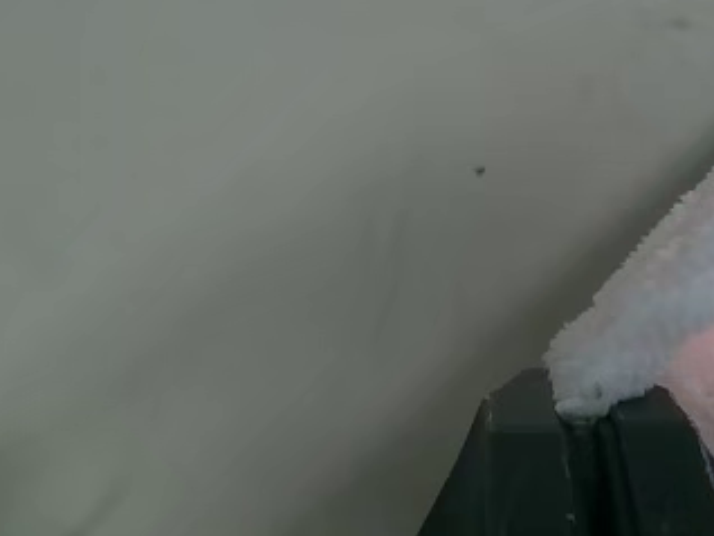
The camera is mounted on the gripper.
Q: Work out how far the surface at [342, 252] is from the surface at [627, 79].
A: Around 5.5cm.
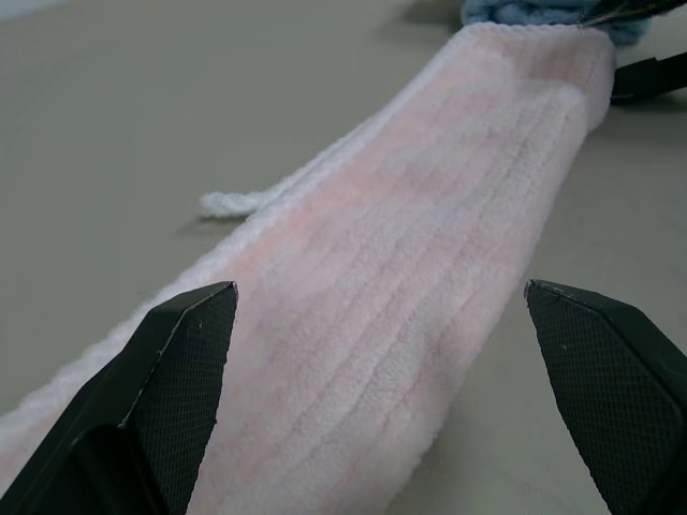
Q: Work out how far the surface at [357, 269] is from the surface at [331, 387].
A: Around 5.0cm.
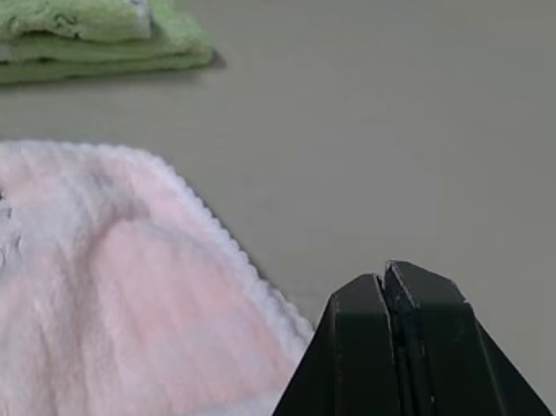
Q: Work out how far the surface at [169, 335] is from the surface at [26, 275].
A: Around 6.1cm.
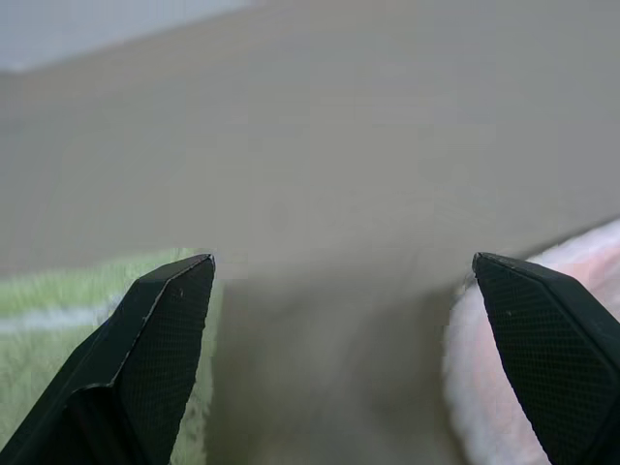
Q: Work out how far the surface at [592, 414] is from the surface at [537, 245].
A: Around 13.4cm.
